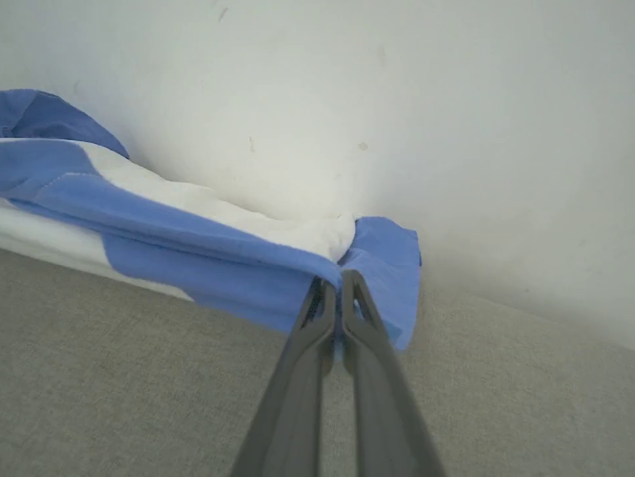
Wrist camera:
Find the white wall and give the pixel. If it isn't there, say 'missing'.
<449, 99>
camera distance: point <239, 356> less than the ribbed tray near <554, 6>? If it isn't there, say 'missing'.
missing
